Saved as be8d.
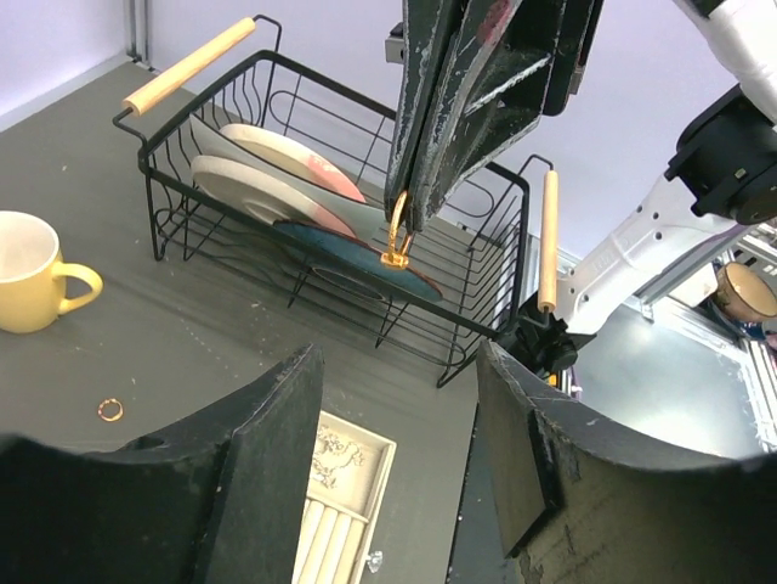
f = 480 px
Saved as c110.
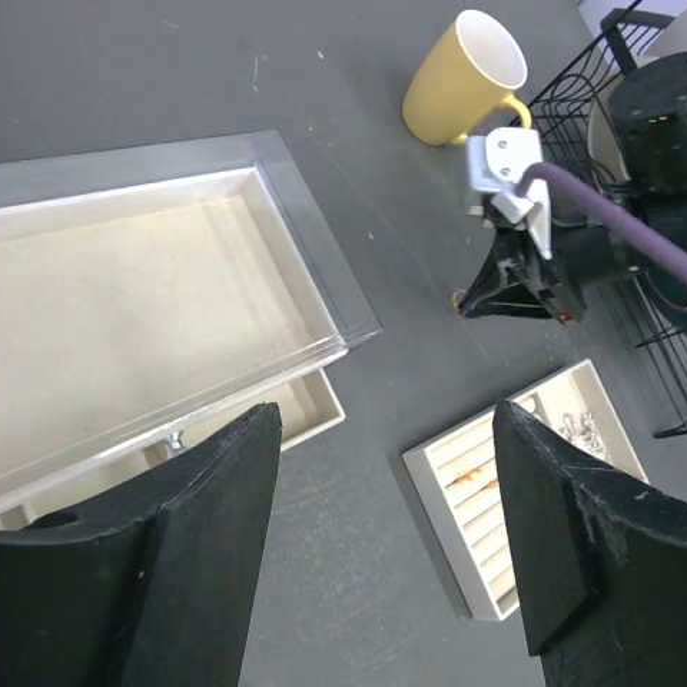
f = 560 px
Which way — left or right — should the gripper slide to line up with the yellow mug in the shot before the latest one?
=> left
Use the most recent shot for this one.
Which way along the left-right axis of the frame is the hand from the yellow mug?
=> left
